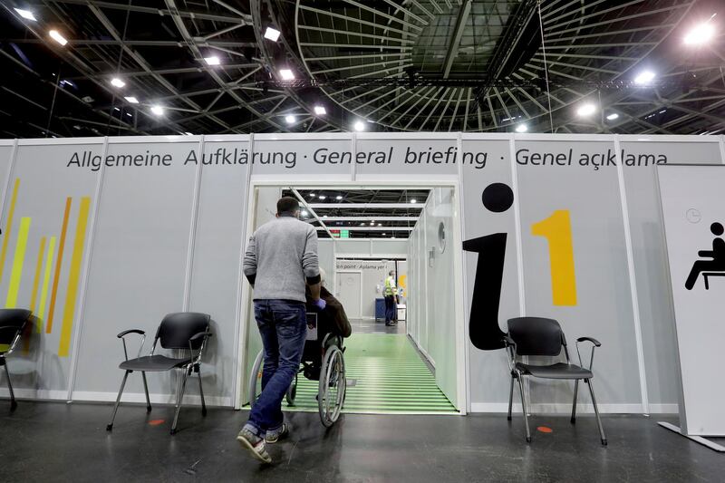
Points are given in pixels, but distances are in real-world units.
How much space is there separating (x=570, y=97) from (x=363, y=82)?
5464 millimetres

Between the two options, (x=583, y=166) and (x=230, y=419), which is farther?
(x=583, y=166)

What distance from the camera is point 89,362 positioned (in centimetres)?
306

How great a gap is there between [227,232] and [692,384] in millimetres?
4206

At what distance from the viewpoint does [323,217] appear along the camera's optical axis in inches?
353

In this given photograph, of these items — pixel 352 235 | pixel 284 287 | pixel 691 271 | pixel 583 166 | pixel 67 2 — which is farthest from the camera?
pixel 352 235

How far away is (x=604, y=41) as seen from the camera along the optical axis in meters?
6.59

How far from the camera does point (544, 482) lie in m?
1.77

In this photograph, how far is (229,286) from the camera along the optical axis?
3.10m

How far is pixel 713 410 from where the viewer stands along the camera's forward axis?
239cm

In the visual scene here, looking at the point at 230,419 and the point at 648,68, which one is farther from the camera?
the point at 648,68

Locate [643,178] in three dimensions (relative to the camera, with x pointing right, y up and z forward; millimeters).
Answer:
(2885, 650, 3184)

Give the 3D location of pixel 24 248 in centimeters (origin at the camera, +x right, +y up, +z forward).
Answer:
(-359, -8, 329)

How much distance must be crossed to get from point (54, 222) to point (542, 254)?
507 centimetres

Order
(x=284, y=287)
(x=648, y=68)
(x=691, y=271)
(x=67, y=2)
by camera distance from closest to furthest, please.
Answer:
(x=284, y=287), (x=691, y=271), (x=67, y=2), (x=648, y=68)

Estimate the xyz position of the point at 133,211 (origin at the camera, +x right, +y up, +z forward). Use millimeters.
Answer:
(-2432, 318, 3301)

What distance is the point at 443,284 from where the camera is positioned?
12.2ft

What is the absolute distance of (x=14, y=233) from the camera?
10.9ft

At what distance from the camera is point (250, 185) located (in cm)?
327

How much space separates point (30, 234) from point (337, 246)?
976cm

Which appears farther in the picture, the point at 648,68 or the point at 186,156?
the point at 648,68

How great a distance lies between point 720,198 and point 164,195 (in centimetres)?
517

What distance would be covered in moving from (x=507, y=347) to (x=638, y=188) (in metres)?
2.19
